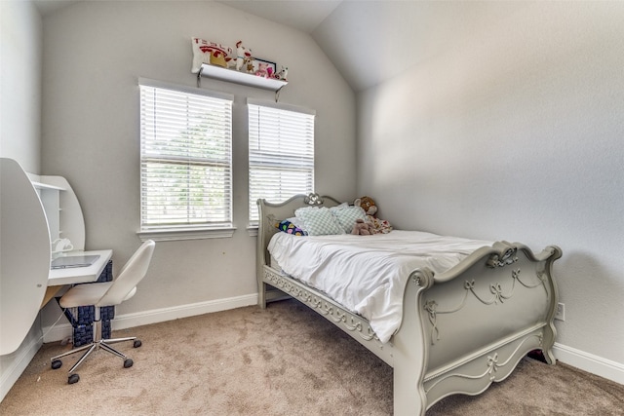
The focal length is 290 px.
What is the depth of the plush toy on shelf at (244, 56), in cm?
281.1
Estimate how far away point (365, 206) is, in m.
3.398
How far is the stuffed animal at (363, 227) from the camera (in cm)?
282.4
